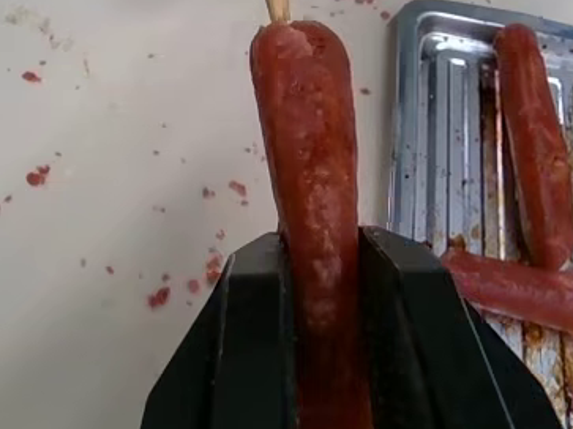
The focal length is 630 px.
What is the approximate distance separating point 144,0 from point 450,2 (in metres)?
0.115

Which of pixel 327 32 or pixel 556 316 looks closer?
pixel 327 32

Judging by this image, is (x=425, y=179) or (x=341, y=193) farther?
(x=425, y=179)

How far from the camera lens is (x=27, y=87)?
0.206 meters

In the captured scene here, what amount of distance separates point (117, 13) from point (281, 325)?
0.185m

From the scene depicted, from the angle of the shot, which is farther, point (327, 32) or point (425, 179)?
point (425, 179)

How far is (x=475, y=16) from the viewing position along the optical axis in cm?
23.3

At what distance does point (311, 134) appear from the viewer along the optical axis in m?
0.091

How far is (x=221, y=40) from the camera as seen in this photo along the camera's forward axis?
0.732 feet

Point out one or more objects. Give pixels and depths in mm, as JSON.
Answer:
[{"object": "reddish-brown sausage", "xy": [311, 182], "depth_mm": 90}]

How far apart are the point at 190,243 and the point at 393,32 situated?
0.110m

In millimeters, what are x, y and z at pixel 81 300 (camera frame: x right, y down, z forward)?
(-59, 25, 181)

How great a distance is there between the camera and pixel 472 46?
234mm

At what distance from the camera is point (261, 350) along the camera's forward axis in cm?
6.6

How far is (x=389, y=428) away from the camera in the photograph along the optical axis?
0.074 metres

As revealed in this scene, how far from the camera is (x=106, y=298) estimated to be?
7.17 inches

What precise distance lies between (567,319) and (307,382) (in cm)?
12.8

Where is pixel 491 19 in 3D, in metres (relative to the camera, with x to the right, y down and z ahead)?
(0.079, -0.075, 0.234)
